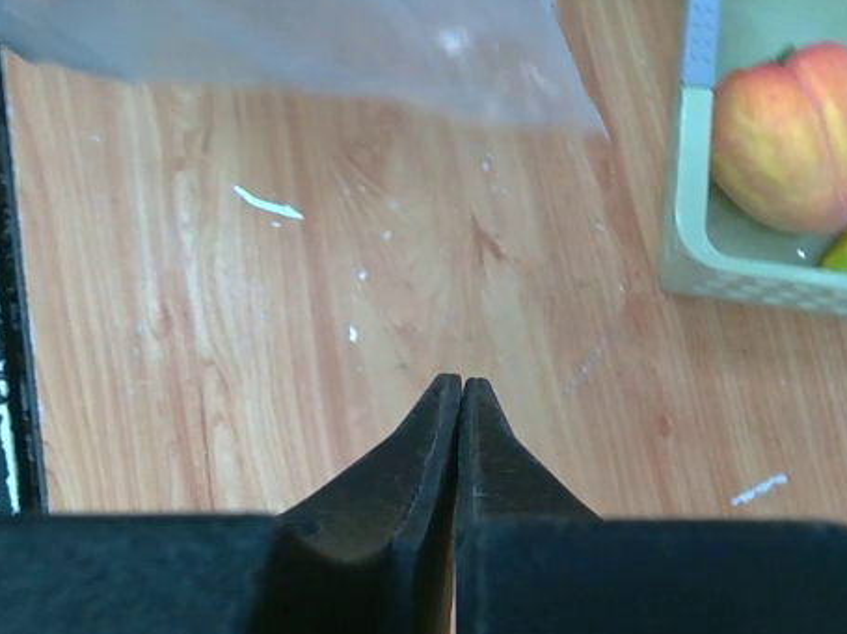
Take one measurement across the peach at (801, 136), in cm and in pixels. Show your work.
True size ≈ 7.1 cm
Edges: (801, 49), (801, 233)
Apparent size = 233 − 49 = 184 px
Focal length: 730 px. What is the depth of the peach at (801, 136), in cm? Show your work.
Depth = focal length × true size ÷ apparent size = 730 × 7.1 ÷ 184 = 28.2 cm
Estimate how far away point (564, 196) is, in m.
0.331
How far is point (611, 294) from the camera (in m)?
0.323
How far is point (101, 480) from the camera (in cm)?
30.2
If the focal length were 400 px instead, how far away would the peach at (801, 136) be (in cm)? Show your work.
Depth = focal length × true size ÷ apparent size = 400 × 7.1 ÷ 184 = 15.4 cm
